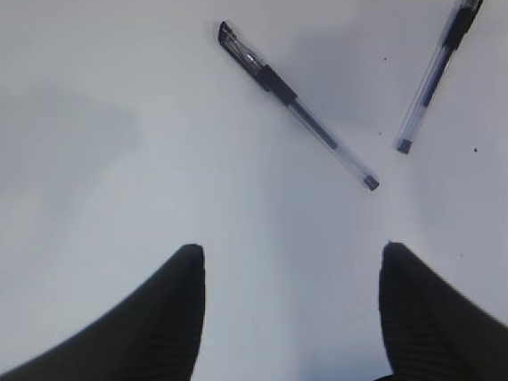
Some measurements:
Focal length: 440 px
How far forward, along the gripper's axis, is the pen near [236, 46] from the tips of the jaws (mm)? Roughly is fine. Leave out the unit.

199

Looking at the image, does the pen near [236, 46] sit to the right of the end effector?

nope

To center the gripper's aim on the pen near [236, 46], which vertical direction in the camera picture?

up

